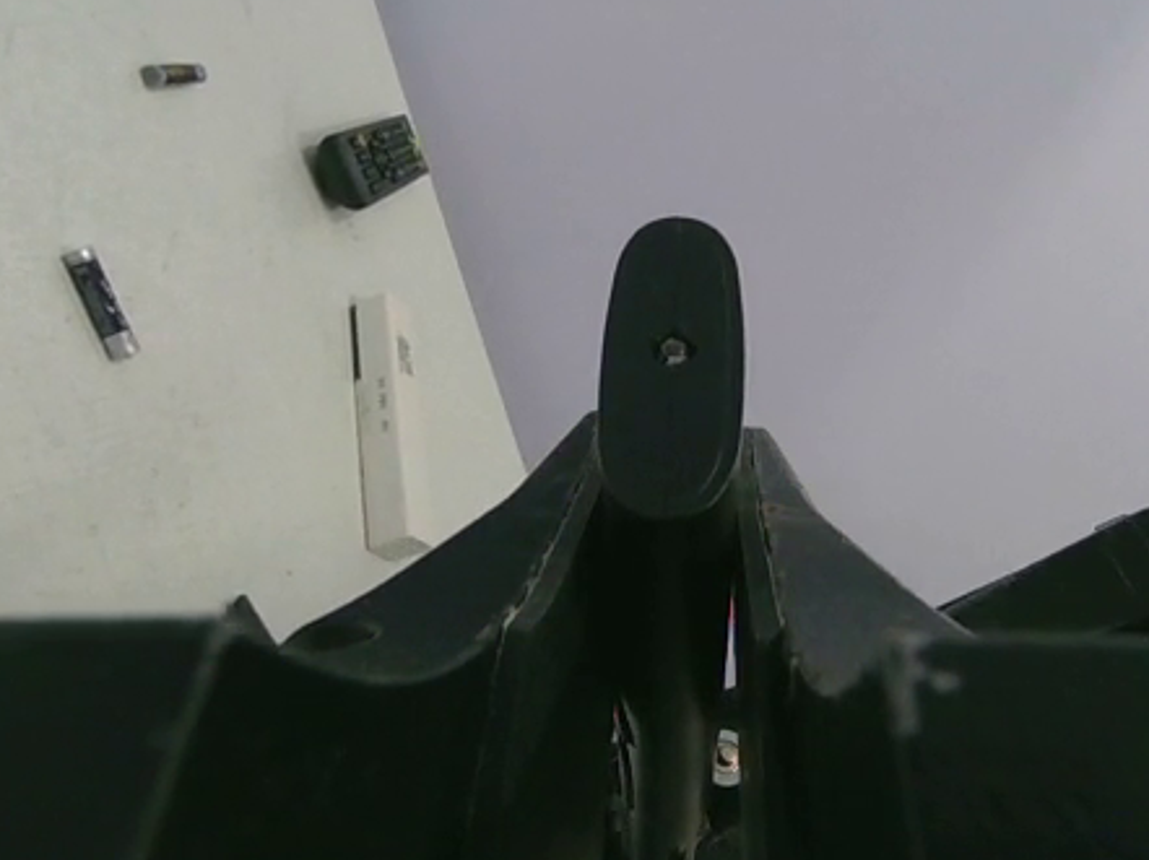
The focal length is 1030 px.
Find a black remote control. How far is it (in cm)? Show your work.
Location: (362, 162)
Edges: (357, 128), (380, 197)
Apparent size = sqrt((380 - 357)**2 + (197 - 128)**2) = 73 px
True size ~ 4.6 cm
Distance = focal length * true size / apparent size = 1030 * 4.6 / 73 = 64.9 cm
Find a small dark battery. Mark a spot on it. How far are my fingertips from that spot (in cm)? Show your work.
Where the fingertips would meet: pixel (677, 441), depth ~ 14.9 cm
Small dark battery: pixel (84, 266), depth ~ 37.5 cm
Ahead = object depth - fingertip depth = 37.5 - 14.9 = 22.6 cm
Right of the fingertips ~ -22.7 cm
Down from the fingertips ~ -3.8 cm
Total distance = sqrt(ahead**2 + right**2 + down**2) = sqrt(22.6**2 + (-22.7)**2 + (-3.8)**2) = 32.3 cm
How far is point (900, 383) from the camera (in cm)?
83.4
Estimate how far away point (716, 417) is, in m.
0.096
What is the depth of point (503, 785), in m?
0.062
